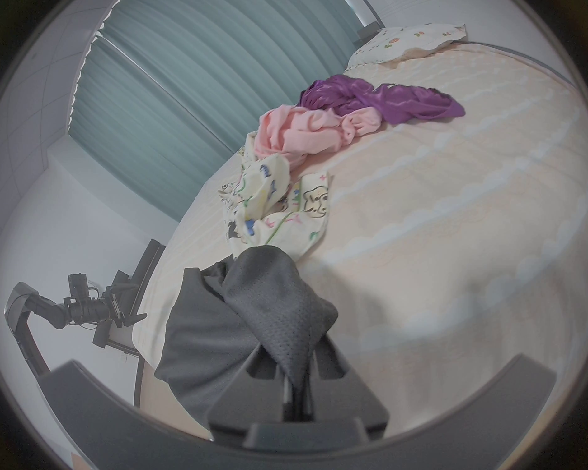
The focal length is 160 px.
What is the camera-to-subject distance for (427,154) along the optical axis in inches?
5.27

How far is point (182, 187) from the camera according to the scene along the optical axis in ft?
6.041

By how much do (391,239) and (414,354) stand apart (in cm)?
8.6

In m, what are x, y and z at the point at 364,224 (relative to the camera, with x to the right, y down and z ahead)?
(0.067, -0.010, 0.147)

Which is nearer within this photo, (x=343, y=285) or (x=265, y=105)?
(x=343, y=285)

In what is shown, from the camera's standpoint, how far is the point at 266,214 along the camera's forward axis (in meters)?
0.189

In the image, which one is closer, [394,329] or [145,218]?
[394,329]

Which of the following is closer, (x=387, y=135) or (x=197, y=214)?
(x=387, y=135)

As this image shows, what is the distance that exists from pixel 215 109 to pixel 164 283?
1544 millimetres

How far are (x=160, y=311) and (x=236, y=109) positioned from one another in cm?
162.7

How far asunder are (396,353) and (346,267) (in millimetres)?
77

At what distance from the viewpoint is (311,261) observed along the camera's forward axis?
0.533ft

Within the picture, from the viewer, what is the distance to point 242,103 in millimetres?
1168

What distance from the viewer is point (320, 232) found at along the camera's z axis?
0.551 feet

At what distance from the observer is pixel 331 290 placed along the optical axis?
0.131 m

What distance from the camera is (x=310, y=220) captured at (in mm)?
175

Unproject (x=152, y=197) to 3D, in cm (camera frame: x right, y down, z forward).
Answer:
(-209.7, -56.2, 188.5)

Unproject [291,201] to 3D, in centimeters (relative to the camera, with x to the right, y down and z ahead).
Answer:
(-0.3, -4.4, 21.2)

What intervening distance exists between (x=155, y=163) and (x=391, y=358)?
8.208 ft

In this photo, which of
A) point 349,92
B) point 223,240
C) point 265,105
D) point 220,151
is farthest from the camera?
point 220,151

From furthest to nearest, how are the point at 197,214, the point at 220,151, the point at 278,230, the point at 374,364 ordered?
the point at 220,151
the point at 197,214
the point at 278,230
the point at 374,364

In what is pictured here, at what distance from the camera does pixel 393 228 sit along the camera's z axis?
0.412 feet

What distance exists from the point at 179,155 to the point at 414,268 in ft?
7.189
